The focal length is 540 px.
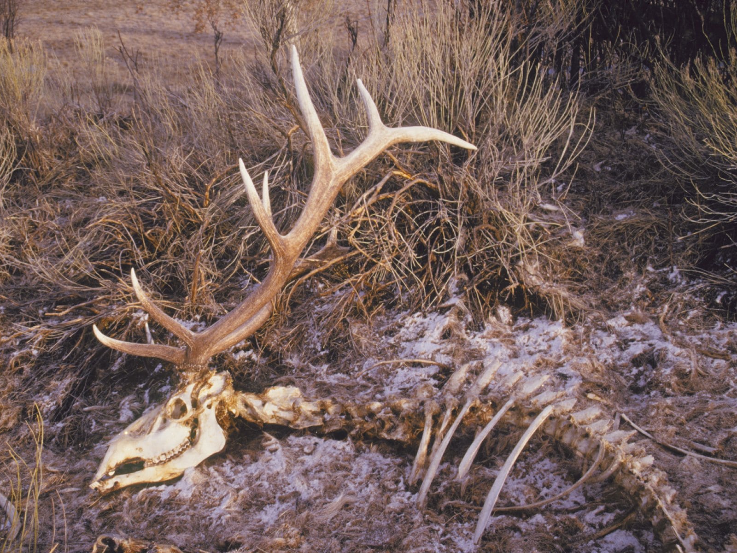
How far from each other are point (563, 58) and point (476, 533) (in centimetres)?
406

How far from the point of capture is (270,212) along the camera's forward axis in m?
2.30

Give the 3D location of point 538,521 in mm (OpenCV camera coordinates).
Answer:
(697, 1008, 2228)

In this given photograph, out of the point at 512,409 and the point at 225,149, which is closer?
the point at 512,409

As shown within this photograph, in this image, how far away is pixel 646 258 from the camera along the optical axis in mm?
3669

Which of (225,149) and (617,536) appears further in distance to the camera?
(225,149)

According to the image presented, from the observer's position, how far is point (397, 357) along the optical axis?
3.35 m

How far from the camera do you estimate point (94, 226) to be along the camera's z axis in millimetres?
4173

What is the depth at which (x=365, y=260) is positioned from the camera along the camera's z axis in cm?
375

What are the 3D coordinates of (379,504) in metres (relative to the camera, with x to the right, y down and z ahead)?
(0.05, 1.02, 2.41)

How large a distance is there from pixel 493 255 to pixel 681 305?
1.17 meters

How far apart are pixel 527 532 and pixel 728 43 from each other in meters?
3.49

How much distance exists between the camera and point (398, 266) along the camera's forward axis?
3762 mm

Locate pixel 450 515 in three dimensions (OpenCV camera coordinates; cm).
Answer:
(35, 102, 232)

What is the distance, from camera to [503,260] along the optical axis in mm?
3457

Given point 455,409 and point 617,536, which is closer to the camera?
point 617,536

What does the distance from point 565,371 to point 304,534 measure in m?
1.67

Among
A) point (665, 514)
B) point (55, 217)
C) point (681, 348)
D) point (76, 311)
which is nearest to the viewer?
point (665, 514)

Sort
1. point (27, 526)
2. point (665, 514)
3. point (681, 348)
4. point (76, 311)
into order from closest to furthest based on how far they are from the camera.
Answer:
1. point (665, 514)
2. point (27, 526)
3. point (681, 348)
4. point (76, 311)

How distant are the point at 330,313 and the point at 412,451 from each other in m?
1.14

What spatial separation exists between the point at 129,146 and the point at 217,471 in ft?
11.0

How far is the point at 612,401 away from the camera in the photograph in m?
2.82

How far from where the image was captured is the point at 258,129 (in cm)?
463
